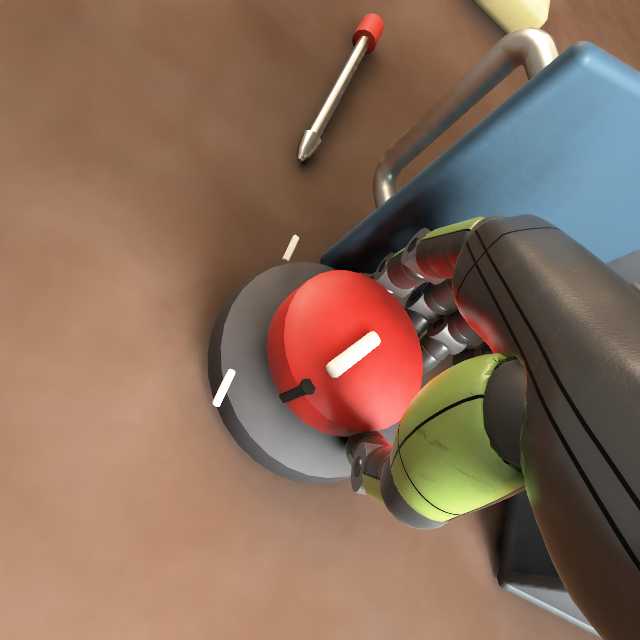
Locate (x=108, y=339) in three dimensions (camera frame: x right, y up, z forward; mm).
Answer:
(-79, -7, 182)

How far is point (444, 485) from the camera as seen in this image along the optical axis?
0.106m

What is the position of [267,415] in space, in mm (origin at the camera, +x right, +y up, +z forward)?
(-20, -37, 186)

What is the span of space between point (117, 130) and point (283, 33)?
13.5cm

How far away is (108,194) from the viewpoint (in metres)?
0.200

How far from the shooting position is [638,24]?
68.5 centimetres

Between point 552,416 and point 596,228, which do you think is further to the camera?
point 596,228

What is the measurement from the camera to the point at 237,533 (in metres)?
0.183

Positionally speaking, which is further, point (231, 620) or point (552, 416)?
point (231, 620)

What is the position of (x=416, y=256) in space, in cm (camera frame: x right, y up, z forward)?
(3.5, 2.3, 17.5)

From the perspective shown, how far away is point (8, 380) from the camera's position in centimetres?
16.1

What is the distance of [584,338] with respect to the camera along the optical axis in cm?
8.4

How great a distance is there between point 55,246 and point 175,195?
0.056 metres

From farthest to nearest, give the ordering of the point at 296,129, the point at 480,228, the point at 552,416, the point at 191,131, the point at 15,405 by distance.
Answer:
the point at 296,129
the point at 191,131
the point at 15,405
the point at 480,228
the point at 552,416

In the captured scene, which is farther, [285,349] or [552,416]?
[285,349]

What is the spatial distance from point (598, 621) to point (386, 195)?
0.196m

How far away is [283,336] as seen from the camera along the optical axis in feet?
0.576

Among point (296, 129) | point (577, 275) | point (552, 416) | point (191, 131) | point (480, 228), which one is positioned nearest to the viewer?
point (552, 416)

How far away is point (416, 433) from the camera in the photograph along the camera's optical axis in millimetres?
108

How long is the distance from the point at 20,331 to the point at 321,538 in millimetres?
139

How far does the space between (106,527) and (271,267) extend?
0.126 m

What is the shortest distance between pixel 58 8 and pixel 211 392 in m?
0.185

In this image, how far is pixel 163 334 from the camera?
0.633 feet
